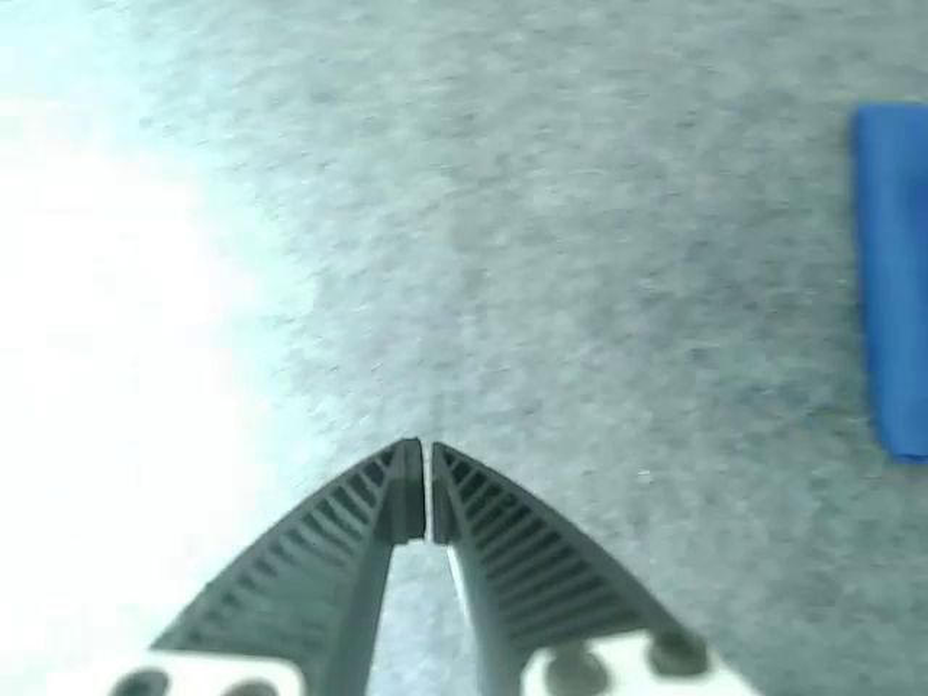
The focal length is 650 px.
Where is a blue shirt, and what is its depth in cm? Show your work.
Pixel: (891, 276)
Edges: (889, 103), (889, 454)
Apparent span = 454 - 103 = 351 px
Actual span ≈ 14.4 cm
Distance from the camera = focal length · actual span / apparent span = 650 · 14.4 / 351 = 26.7 cm
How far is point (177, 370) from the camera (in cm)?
32.8
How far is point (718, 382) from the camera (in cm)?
28.3
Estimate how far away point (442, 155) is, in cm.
31.6
